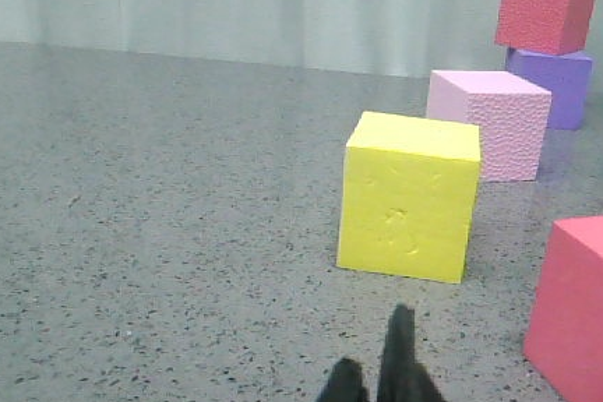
### Ignore everything else; how wide is the yellow foam cube?
A) 12.2 cm
B) 25.2 cm
C) 5.9 cm
C

### distance from camera to the yellow foam cube?
A) 53.3 cm
B) 30.2 cm
B

